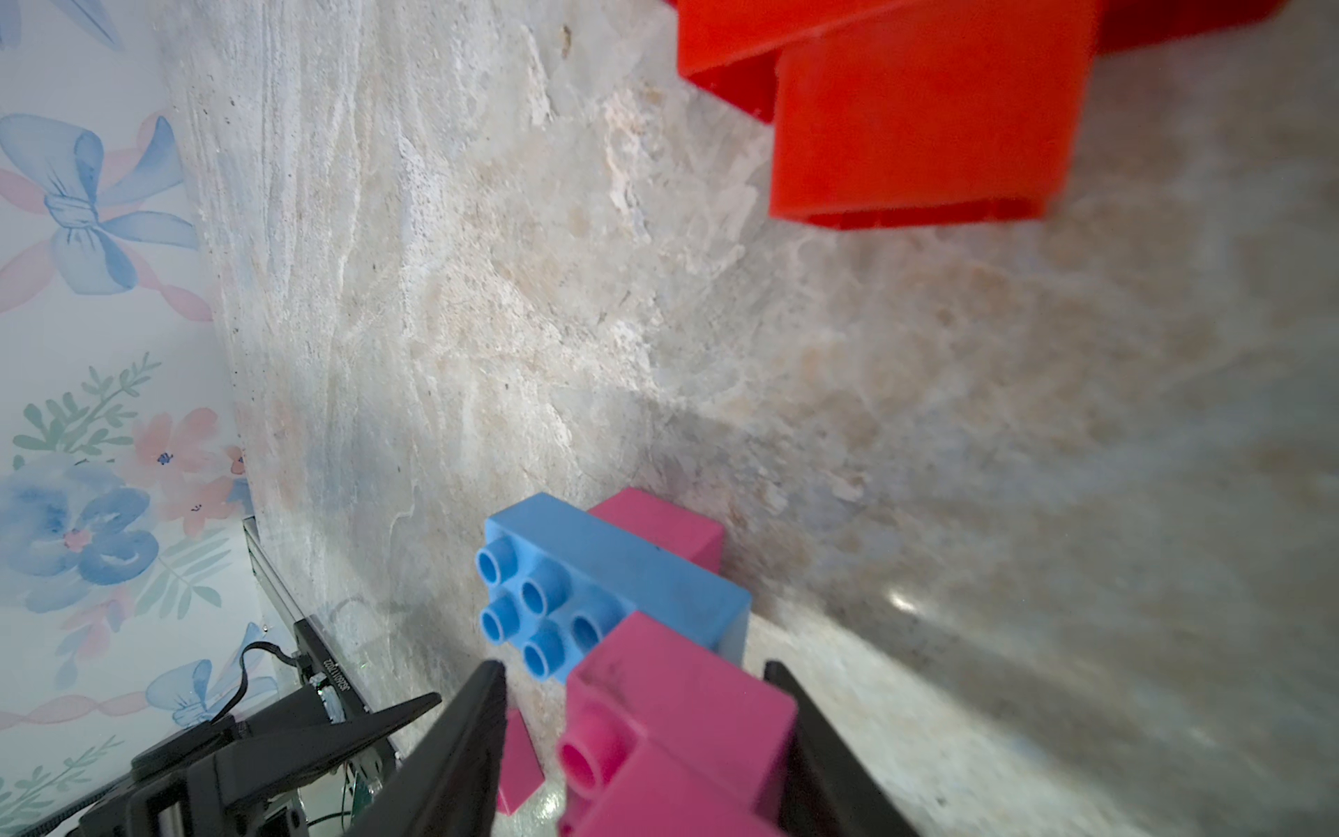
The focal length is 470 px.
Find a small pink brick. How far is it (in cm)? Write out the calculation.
Position in the image: (685, 533)
Edges: (611, 497), (721, 551)
Size in pixels = √((721 - 611)² + (551 - 497)²) = 123 px
Real size ≈ 3.3 cm
Distance = focal length · real size / size in pixels = 470 · 3.3 / 123 = 12.6 cm
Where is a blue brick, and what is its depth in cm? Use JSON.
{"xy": [569, 573], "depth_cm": 10.2}
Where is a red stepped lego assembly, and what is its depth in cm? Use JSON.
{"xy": [923, 100], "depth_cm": 5.2}
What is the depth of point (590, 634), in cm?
10.0
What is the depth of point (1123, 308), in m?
0.07
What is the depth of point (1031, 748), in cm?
8.5
